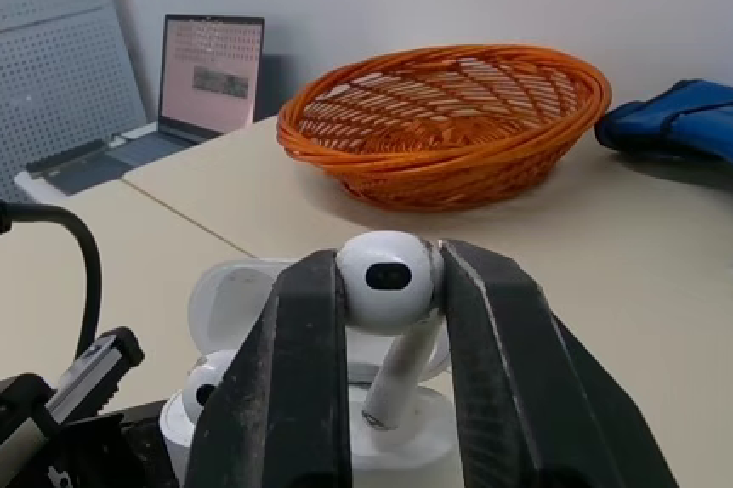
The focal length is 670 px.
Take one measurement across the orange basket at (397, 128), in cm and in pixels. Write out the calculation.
True size ≈ 25.2 cm
Endpoints: (277, 132), (592, 124)
Apparent size = √((592 - 277)² + (132 - 124)²) = 315 px
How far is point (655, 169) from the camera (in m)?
0.563
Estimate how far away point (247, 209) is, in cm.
59.1
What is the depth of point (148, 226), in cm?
58.6
